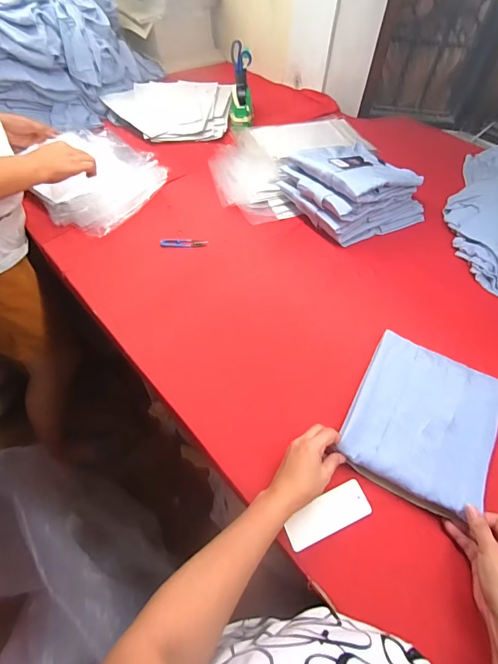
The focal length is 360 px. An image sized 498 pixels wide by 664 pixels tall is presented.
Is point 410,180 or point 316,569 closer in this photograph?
point 316,569

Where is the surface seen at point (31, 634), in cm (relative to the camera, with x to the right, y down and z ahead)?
(-48.7, 67.5, 86.8)

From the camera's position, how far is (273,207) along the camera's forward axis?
2.871ft

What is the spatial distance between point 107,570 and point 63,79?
54.45 inches

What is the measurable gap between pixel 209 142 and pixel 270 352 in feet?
2.323

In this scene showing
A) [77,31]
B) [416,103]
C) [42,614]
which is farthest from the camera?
[416,103]

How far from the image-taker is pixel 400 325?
28.51 inches

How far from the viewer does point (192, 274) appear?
79.2 cm

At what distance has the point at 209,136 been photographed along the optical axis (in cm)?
109.4

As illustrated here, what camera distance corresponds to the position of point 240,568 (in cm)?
40.3

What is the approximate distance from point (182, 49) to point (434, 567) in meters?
1.748

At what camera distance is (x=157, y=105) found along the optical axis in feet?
3.807

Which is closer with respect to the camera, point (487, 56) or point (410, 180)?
point (410, 180)

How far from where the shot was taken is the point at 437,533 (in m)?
0.486

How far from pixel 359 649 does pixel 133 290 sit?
65.4 cm

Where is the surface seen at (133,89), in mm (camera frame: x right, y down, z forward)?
(-389, -822, 1201)

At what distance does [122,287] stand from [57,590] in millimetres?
640

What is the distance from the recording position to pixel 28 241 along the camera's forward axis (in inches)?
34.20

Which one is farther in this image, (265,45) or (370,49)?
(265,45)

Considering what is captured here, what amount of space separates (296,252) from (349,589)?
0.616 m

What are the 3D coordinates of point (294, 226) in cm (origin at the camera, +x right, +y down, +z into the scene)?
(11.0, -25.4, 85.4)

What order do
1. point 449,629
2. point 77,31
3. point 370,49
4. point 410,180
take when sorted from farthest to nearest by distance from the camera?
1. point 370,49
2. point 77,31
3. point 410,180
4. point 449,629

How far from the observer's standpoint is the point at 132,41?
1.352 metres
